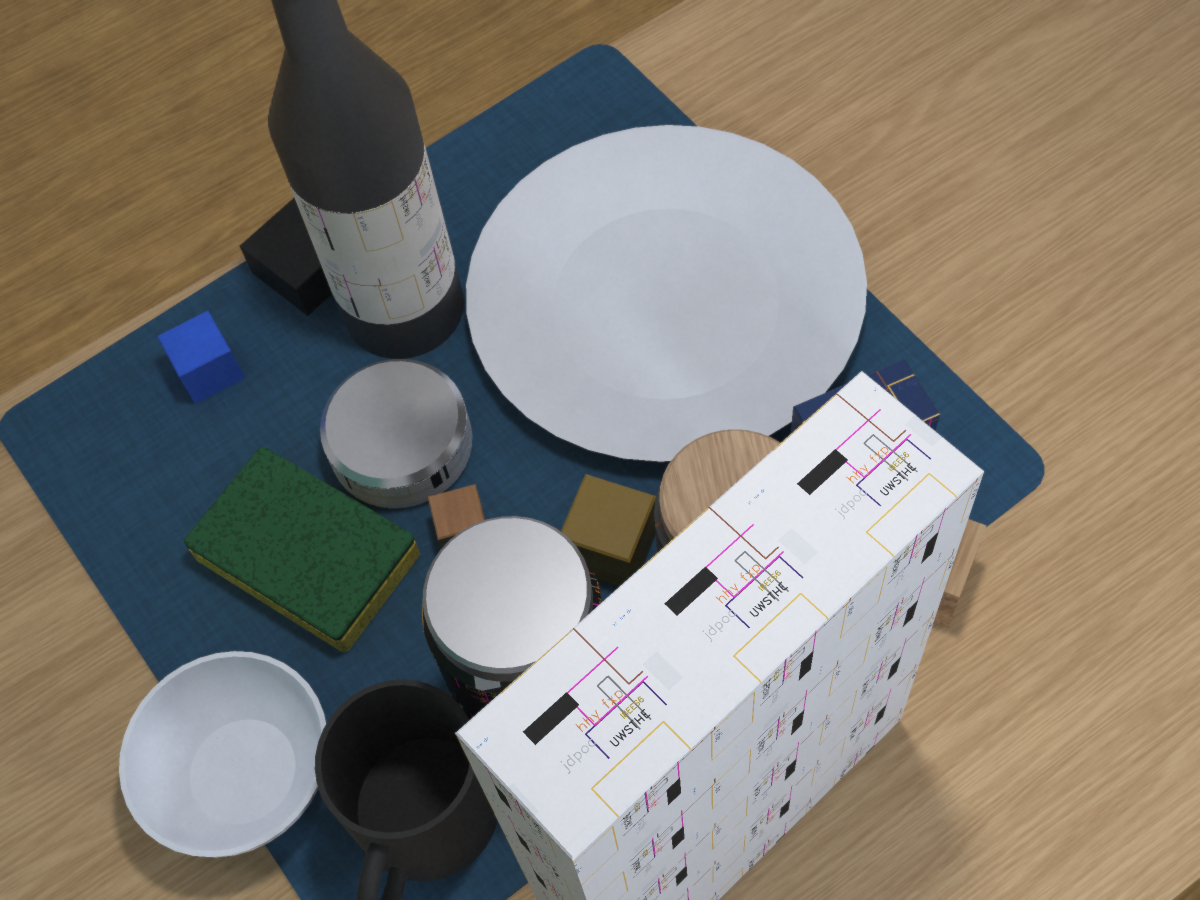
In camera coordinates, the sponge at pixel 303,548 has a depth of 0.874 m.
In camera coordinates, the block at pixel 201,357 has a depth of 0.927 m.
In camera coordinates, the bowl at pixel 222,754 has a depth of 0.843 m.
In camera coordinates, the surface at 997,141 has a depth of 1.006 m.
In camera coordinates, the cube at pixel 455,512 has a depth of 0.875 m.
